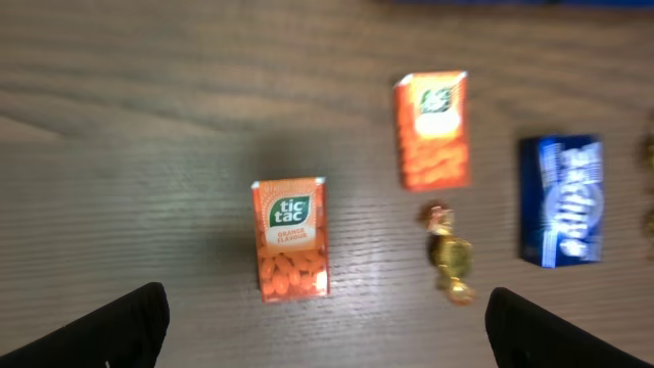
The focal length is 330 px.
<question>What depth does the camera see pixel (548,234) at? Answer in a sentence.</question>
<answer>Pixel (548,234) has a depth from the camera of 19.0 centimetres.</answer>
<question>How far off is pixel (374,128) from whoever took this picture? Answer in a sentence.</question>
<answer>Looking through the camera, pixel (374,128) is about 19.2 centimetres away.</answer>
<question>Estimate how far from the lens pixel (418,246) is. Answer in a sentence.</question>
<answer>In this image, the depth of pixel (418,246) is roughly 19.8 centimetres.</answer>
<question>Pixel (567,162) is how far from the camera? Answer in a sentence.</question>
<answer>The camera depth at pixel (567,162) is 18.6 centimetres.</answer>
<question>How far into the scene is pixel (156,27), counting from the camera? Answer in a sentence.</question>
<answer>Pixel (156,27) appears at a camera distance of 17.2 centimetres.</answer>
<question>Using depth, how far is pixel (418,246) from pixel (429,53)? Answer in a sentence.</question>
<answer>Pixel (418,246) and pixel (429,53) are 11.5 centimetres apart.</answer>
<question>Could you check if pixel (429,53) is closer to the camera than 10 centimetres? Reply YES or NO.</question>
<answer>NO</answer>
